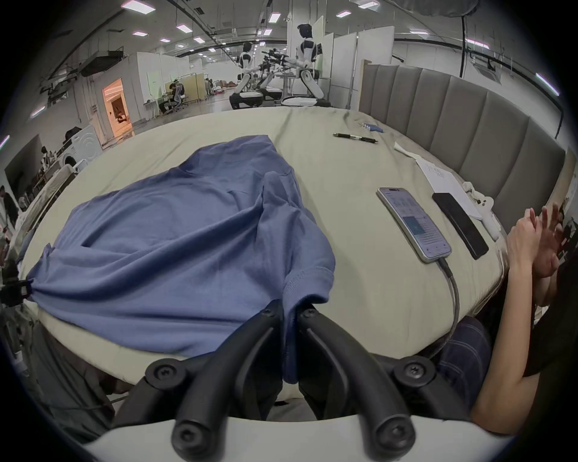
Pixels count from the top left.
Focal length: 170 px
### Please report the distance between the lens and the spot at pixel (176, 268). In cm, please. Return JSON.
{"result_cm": 14.3}

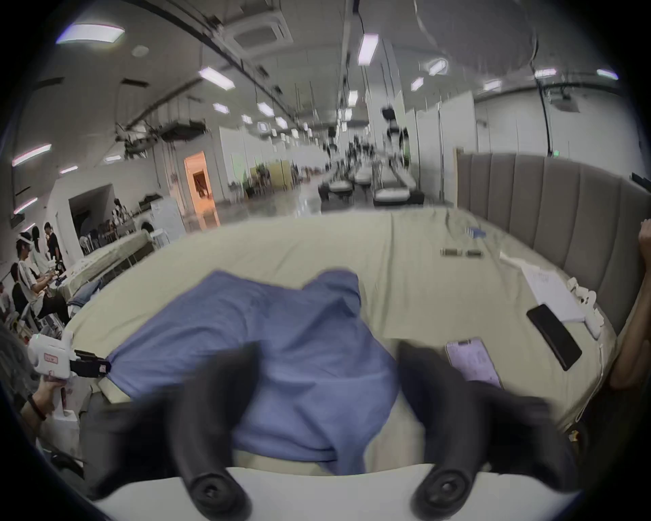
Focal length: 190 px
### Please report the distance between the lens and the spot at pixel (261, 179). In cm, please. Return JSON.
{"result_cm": 663.7}

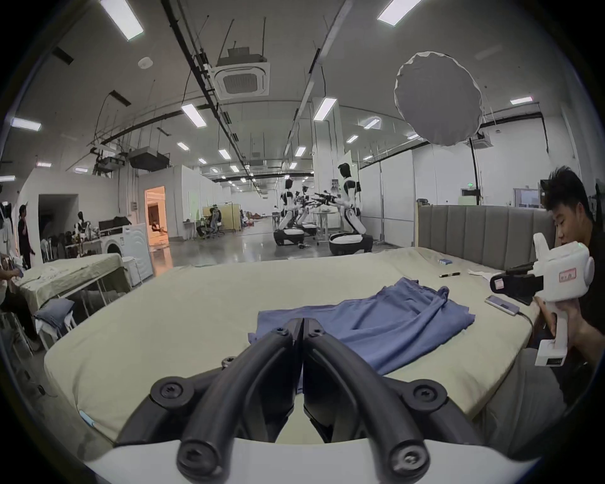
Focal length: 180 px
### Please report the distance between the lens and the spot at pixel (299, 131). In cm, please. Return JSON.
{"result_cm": 668.8}

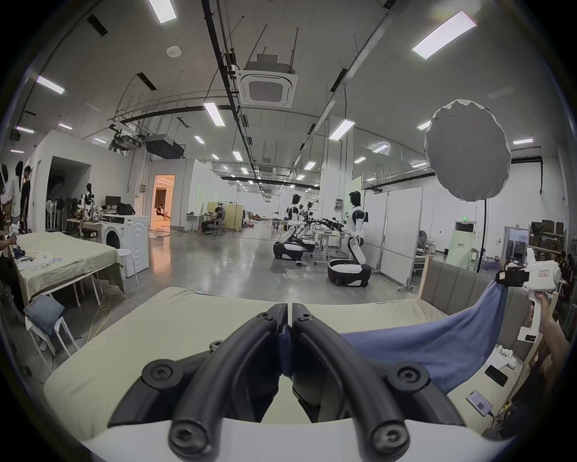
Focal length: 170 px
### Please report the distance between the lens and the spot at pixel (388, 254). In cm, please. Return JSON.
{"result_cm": 313.8}

